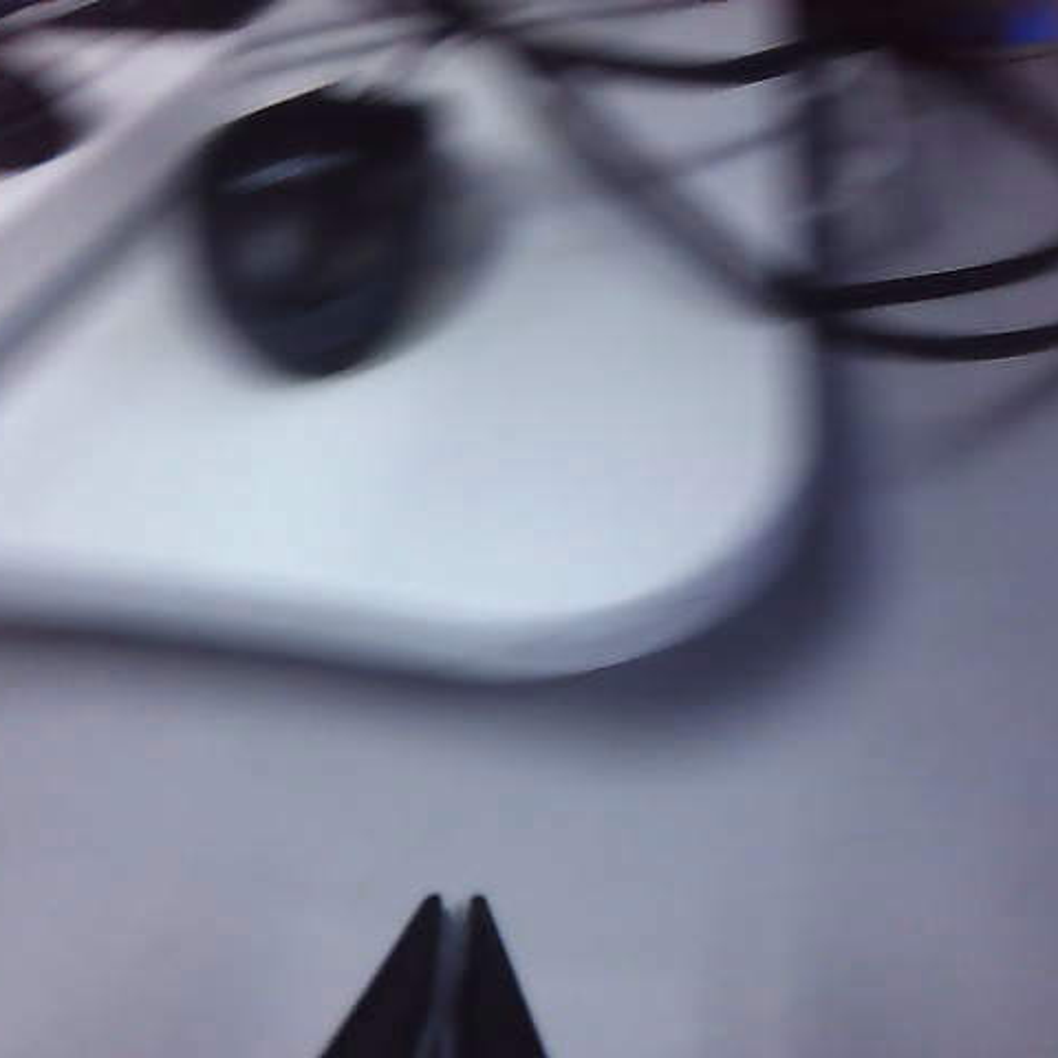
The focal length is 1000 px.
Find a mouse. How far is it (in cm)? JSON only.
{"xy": [307, 234], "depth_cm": 21.5}
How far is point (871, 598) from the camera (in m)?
0.23
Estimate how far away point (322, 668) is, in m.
0.23
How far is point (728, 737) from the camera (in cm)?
21.0
